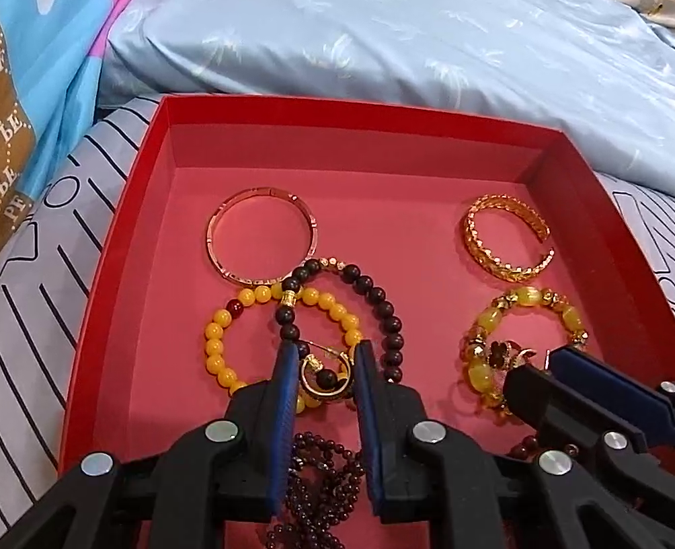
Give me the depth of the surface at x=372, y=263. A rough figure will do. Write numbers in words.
twenty centimetres
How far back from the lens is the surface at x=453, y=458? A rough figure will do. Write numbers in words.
seven centimetres
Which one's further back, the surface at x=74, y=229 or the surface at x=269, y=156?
the surface at x=269, y=156
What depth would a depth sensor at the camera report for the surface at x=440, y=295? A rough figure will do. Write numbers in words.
twenty centimetres
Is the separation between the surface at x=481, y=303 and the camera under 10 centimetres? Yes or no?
no
